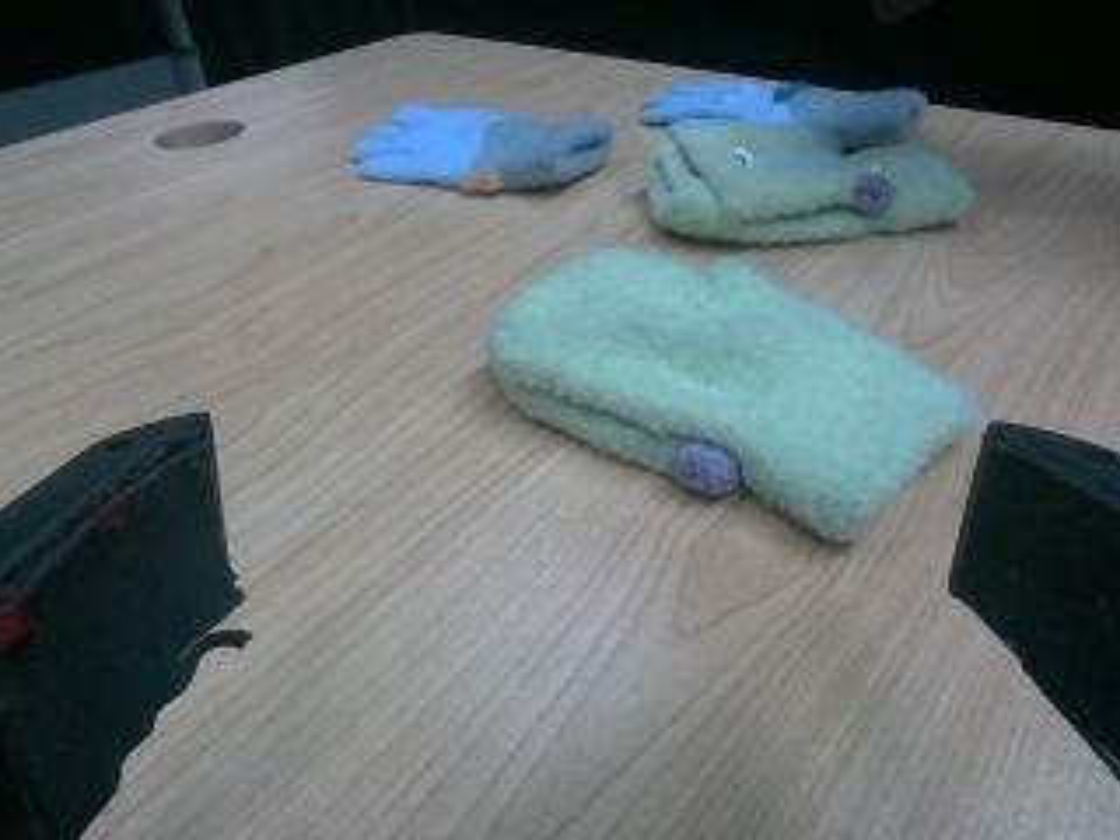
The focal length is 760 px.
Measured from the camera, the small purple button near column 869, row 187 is 27.6 cm away.
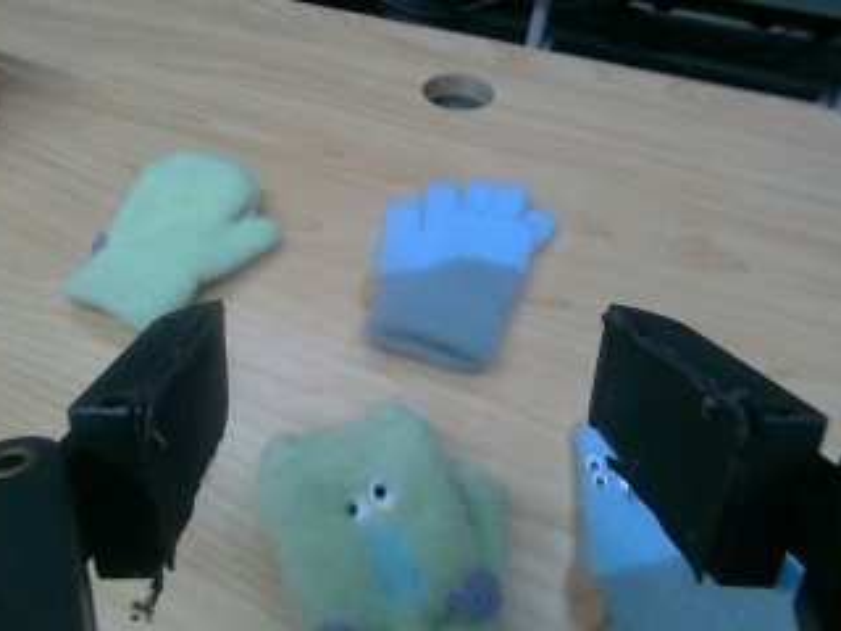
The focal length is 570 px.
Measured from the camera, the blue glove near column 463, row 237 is 29.1 cm away.
